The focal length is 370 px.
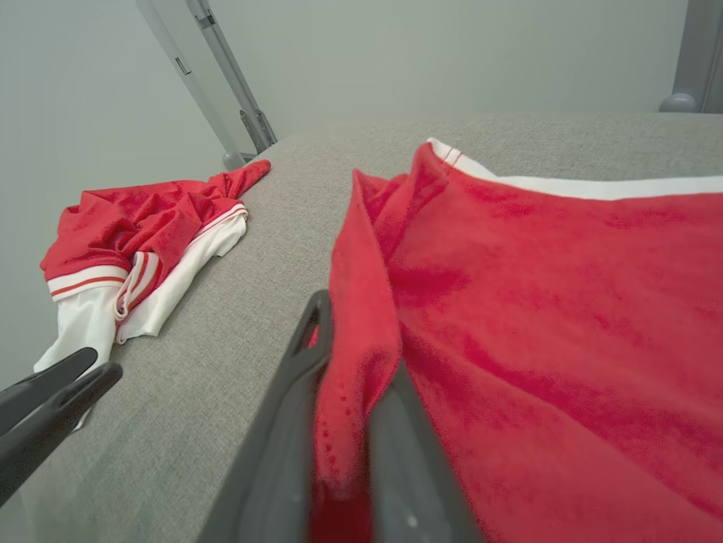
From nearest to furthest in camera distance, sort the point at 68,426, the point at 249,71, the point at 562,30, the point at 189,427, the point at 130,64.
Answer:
the point at 68,426 → the point at 189,427 → the point at 562,30 → the point at 130,64 → the point at 249,71

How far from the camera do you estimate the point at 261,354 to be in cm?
22.3

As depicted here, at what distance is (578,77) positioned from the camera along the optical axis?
0.552 m

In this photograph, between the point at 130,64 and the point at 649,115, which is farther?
the point at 130,64

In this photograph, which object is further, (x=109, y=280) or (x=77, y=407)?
(x=109, y=280)

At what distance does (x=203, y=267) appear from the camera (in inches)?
12.43

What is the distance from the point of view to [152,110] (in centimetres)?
71.1

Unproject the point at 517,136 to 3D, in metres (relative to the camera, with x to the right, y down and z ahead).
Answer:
(0.126, -0.109, 0.310)

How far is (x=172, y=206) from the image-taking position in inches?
14.45

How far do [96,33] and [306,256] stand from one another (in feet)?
2.255

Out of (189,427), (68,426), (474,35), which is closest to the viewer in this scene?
(68,426)

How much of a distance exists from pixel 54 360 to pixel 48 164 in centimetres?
56.9

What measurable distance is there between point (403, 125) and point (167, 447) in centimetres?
35.6

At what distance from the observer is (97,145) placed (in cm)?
65.8

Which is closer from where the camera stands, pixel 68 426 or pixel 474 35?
pixel 68 426

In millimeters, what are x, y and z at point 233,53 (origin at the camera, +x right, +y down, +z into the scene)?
(-345, -591, 969)

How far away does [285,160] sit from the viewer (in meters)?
0.433

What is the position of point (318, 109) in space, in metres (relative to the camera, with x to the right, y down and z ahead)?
(-0.110, -0.412, 0.936)

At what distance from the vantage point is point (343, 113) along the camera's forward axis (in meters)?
0.891

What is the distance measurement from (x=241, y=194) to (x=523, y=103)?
493mm

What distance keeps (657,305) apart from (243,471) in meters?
0.168

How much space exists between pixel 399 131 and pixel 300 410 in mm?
361

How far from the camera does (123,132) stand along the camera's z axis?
68.5 centimetres
